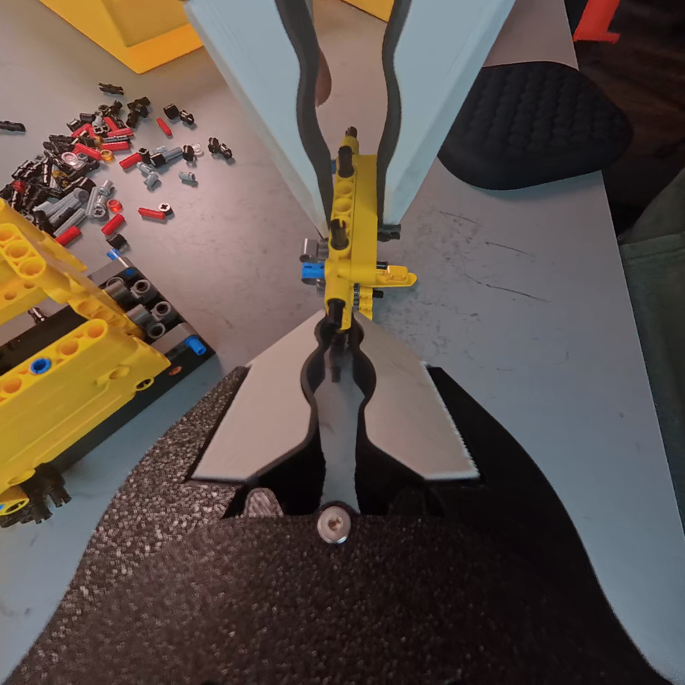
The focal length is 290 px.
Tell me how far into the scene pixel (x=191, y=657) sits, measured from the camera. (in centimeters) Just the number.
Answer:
3.8
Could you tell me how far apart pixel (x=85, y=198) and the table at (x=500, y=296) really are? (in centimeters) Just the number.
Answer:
28.5
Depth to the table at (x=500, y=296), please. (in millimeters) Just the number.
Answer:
196
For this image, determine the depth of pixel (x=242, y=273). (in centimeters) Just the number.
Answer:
18.3
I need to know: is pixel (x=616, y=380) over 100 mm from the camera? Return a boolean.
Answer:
true
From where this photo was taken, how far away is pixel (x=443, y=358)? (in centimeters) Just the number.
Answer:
17.6
